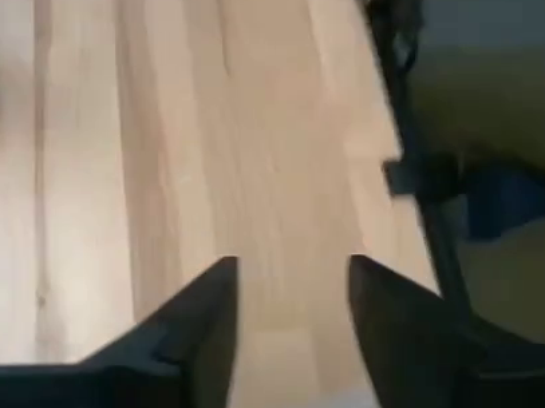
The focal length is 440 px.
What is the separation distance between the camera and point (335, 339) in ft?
0.819

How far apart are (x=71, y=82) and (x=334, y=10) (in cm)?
19.7

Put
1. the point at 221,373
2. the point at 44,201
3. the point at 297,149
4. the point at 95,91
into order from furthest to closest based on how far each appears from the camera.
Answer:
1. the point at 297,149
2. the point at 95,91
3. the point at 44,201
4. the point at 221,373

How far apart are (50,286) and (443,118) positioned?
0.683 metres

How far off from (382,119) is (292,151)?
0.075 meters

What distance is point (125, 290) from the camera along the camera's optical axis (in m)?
0.223

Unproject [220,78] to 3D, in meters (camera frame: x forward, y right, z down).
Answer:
(0.280, -0.034, -0.082)

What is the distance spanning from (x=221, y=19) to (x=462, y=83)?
551 millimetres

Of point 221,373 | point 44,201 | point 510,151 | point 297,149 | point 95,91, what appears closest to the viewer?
point 221,373

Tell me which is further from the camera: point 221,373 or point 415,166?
point 415,166

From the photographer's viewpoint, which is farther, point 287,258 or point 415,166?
point 415,166

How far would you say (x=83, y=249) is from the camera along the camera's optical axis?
223mm

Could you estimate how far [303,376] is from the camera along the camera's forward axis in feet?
0.780

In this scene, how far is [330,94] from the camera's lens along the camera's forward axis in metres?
0.303

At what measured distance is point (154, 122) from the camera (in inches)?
10.13

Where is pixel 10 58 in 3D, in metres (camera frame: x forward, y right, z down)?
(0.242, -0.153, -0.085)

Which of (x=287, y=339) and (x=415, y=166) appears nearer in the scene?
(x=287, y=339)

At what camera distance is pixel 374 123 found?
0.306 metres

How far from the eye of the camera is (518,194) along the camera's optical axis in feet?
2.466

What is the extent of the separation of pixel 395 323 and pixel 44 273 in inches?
7.68

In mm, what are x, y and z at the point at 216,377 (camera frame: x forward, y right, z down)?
(78, -10, 32)

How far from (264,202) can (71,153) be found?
0.114 meters

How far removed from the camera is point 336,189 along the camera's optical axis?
0.921 ft
